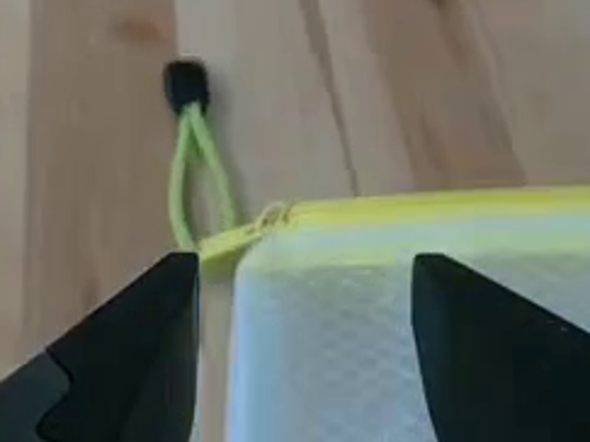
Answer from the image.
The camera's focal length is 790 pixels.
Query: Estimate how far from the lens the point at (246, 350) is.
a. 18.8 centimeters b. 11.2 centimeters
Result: a
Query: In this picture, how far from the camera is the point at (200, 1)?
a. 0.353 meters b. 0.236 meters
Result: b
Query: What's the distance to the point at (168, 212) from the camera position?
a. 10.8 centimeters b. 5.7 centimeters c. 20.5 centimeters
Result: c
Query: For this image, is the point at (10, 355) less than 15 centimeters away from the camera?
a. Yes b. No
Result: b
